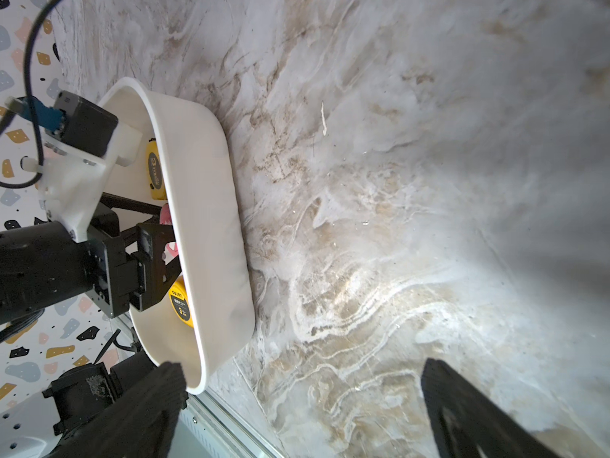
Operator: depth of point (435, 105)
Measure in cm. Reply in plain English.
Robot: The distance between the camera and point (435, 105) comes out to 12.4 centimeters.
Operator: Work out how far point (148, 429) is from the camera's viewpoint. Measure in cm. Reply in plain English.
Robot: Point (148, 429) appears at a camera distance of 7.8 centimeters.
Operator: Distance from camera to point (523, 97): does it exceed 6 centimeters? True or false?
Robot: true
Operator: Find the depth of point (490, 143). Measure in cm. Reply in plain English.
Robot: From where the picture was taken, point (490, 143) is about 11.4 centimeters away.
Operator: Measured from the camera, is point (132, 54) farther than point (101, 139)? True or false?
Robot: true
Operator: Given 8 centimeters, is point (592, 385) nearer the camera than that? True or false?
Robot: false
